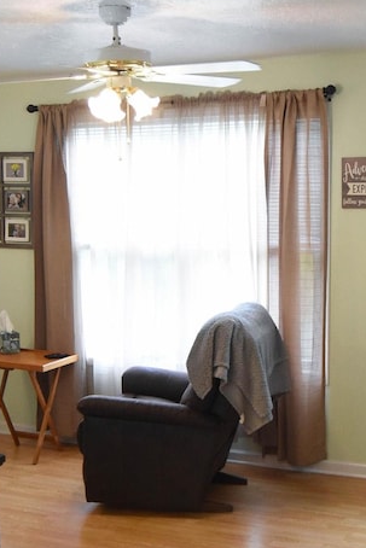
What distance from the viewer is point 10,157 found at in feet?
19.5

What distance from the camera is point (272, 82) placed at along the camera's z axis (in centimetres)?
502

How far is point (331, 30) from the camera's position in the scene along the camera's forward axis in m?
4.24

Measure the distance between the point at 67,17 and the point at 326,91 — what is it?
156 cm

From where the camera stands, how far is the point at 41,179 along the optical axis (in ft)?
18.8

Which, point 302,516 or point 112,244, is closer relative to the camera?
point 302,516

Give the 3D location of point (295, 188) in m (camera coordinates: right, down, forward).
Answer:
(0.64, -0.48, 4.91)

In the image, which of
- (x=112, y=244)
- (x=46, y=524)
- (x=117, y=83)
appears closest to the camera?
(x=117, y=83)

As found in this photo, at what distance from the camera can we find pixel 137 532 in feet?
13.7

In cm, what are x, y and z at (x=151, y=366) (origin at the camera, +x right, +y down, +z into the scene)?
(-19, 57, 533)

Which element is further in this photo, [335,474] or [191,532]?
[335,474]

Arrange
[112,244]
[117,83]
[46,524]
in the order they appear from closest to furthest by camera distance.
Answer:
1. [117,83]
2. [46,524]
3. [112,244]

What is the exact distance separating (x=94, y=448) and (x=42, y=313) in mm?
1609

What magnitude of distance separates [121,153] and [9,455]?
2028 mm

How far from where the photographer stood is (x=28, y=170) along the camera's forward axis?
232 inches

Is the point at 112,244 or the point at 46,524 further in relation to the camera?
the point at 112,244

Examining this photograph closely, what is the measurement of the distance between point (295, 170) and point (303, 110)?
13.2 inches

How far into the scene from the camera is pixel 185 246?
5.30 meters

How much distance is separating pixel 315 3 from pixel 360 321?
1904 millimetres

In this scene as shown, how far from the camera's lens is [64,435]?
572 cm

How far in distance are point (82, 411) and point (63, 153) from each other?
191cm

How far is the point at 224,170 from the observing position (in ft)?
16.9

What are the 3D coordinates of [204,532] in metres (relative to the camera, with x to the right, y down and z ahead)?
(0.10, 1.26, 4.13)
